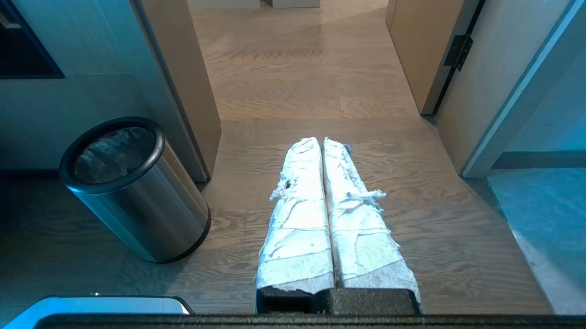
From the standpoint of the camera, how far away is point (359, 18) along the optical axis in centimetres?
167.8

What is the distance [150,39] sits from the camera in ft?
1.978

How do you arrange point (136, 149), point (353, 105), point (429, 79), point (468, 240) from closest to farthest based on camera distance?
point (136, 149) < point (468, 240) < point (429, 79) < point (353, 105)

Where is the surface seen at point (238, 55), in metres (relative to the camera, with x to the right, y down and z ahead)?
(-0.276, -0.556, 1.462)

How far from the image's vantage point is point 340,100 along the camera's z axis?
121.3 cm

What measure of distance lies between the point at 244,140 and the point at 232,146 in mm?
52

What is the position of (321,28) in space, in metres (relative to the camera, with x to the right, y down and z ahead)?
(0.153, -0.768, 1.617)

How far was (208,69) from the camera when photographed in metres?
1.395

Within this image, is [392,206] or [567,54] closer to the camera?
[567,54]

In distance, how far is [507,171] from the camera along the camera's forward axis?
946 mm

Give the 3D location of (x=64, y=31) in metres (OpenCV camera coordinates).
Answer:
(-0.461, -0.275, 0.588)

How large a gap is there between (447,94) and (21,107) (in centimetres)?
125.5

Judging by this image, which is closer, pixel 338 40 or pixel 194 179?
pixel 194 179

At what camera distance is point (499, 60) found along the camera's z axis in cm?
74.1

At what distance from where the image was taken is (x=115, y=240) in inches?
33.13

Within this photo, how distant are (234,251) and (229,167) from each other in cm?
30.8

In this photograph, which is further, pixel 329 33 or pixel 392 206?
pixel 329 33

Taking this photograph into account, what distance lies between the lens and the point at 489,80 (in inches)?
30.67

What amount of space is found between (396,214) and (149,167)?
663 mm

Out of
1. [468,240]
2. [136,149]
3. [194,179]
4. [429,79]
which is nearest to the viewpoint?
[136,149]

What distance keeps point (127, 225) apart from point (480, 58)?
3.300 feet

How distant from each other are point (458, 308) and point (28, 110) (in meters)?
1.179

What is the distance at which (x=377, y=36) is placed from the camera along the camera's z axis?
154.2 cm
